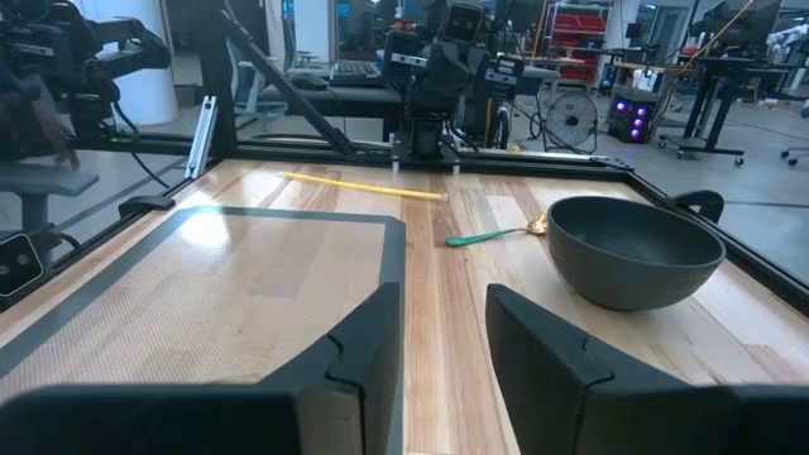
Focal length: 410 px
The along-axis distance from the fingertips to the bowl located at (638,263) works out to 193 mm.
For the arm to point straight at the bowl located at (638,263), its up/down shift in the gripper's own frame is 80 mm down.
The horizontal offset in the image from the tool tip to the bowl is 170 mm to the right.
